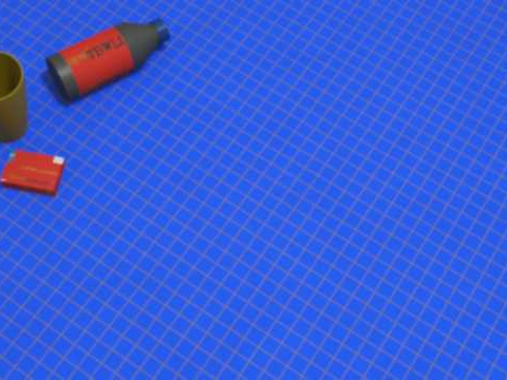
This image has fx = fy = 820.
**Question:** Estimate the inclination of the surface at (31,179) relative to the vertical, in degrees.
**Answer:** Approximately 89 degrees

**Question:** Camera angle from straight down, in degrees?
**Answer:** Approximately 28 degrees

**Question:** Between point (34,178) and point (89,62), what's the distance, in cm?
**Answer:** Approximately 15 cm

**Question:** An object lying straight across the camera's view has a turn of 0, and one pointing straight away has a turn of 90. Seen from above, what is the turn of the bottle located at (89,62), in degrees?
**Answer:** Approximately 34 degrees

